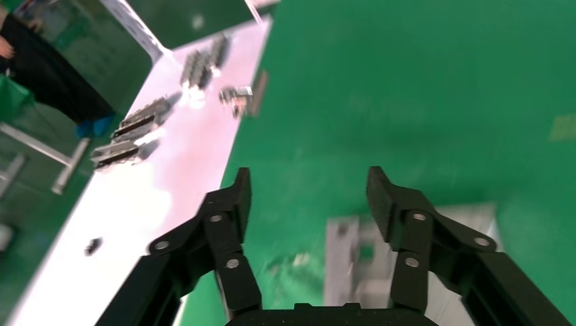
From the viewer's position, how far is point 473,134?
0.246 metres

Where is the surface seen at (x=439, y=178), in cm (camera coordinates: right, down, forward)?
(12.4, 1.0, 24.1)

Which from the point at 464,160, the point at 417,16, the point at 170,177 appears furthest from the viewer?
the point at 170,177

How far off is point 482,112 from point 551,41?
8.6cm

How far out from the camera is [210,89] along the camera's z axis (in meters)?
0.659

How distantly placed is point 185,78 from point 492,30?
611mm

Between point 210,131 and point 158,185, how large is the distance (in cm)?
14.6

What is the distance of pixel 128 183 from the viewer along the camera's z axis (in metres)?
0.624

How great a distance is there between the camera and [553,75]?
0.238 metres

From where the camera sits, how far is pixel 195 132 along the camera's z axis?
0.609 metres

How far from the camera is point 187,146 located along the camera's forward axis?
596 millimetres

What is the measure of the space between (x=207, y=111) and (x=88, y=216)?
34.5 centimetres

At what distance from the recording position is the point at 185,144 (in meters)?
0.603

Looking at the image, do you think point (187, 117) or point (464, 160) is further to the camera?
point (187, 117)

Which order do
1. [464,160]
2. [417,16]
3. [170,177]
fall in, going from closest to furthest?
[464,160], [417,16], [170,177]

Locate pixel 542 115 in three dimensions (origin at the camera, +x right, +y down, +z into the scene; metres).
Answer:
(0.197, -0.040, 0.227)

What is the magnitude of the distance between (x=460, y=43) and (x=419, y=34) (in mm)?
46

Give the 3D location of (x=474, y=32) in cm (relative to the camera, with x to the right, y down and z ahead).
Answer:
(18.4, -13.4, 29.1)

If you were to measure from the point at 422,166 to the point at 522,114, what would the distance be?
0.086 m

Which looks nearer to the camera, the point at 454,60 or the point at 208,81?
the point at 454,60

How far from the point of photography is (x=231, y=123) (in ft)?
1.883

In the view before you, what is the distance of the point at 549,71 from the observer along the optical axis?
0.789 feet

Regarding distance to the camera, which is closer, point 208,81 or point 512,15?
point 512,15
